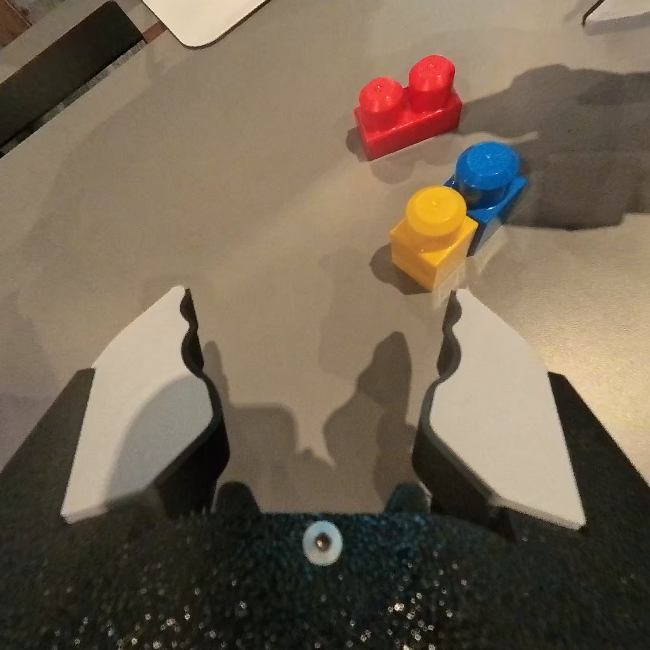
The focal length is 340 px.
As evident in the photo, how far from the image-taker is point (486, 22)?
24.2 centimetres

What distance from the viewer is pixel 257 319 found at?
224 mm

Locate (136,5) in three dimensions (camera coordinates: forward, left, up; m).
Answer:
(0.347, 0.207, 0.352)

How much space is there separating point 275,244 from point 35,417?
213 mm

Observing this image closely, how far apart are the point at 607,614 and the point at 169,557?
0.200ft

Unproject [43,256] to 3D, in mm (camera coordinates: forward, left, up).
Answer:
(282, 242, 60)

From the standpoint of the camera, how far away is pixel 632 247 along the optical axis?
18.5 centimetres

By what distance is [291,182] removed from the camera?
0.245m

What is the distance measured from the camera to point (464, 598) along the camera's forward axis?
47 mm

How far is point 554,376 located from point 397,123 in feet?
0.635

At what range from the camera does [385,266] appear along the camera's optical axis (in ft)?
0.701

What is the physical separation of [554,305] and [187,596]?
20.6 centimetres

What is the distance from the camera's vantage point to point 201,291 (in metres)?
0.239

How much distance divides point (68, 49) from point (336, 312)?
1.447 ft

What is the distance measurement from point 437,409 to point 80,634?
6.7 centimetres

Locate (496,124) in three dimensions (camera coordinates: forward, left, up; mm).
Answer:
(221, -114, 135)

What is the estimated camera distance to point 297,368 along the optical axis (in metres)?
0.210

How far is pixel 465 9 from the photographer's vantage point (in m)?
0.249
